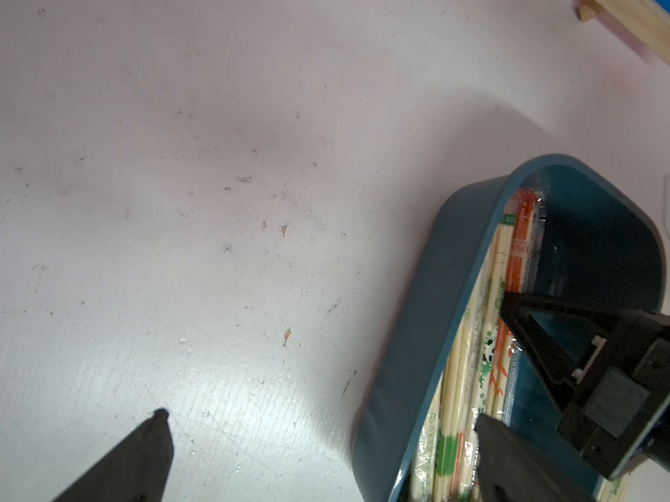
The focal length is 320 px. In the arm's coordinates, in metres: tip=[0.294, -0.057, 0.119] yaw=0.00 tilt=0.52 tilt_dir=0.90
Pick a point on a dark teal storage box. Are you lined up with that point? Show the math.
Dark teal storage box: at (601, 263)
Going straight down, the gripper lands at: (259, 332)
Offset right in the image ~ 0.255 m
Offset up in the image ~ 0.034 m
Image right, in the arm's axes = (cos(yaw), sin(yaw)) = (cos(0.00), sin(0.00)) = (1.000, 0.000)
Image up, in the arm's axes = (-sin(yaw), cos(yaw)) = (0.000, 1.000)
Move = offset right * image right + offset up * image up = 0.255 * (1.000, 0.000) + 0.034 * (0.000, 1.000) = (0.255, 0.034) m
Goal = tip + move = (0.294, -0.057) + (0.255, 0.034) = (0.549, -0.023) m
Distance to move = sqrt(0.255**2 + 0.034**2) = 0.257 m
Lined up (within 0.02 m)? 0.257 >= 0.02, so no
